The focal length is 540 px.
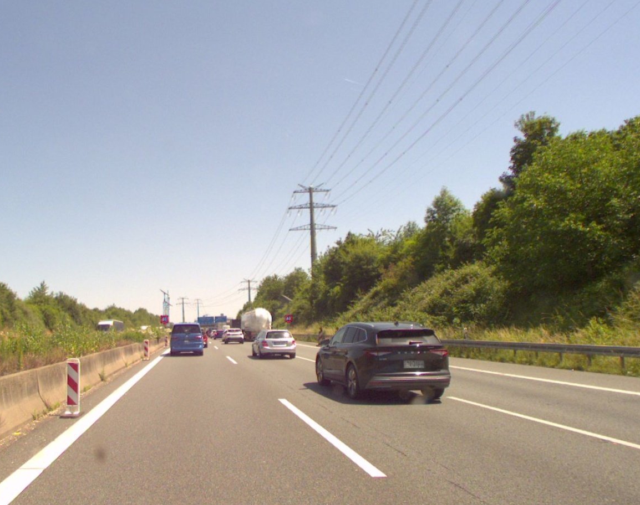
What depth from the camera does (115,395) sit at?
11235mm

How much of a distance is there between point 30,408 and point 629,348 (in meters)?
16.9

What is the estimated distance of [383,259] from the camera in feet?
222

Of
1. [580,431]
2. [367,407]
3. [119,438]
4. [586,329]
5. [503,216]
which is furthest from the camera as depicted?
[503,216]

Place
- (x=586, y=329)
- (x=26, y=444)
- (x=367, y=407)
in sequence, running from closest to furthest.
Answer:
(x=26, y=444), (x=367, y=407), (x=586, y=329)

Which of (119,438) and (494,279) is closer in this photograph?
(119,438)

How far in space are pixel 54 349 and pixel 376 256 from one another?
56414 mm

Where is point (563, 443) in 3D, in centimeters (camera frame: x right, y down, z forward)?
(287, 237, 737)

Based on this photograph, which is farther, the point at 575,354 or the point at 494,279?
the point at 494,279

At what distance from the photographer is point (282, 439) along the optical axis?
7.10 m

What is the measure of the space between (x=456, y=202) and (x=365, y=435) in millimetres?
47319

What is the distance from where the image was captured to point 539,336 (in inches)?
1022

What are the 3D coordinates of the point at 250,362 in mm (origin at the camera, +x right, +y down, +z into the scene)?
(-3127, 4734, 23218)

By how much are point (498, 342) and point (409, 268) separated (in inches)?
1156

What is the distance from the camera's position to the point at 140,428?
7.55 metres

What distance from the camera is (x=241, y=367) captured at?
20262mm

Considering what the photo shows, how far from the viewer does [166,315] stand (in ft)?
235

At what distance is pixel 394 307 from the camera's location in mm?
52396

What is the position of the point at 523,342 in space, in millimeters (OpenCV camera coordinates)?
(7400, 3570, 23169)

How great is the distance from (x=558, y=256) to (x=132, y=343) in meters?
21.0

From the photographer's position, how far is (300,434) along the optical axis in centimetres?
745

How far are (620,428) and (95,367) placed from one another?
11983 mm

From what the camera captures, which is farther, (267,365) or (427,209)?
(427,209)
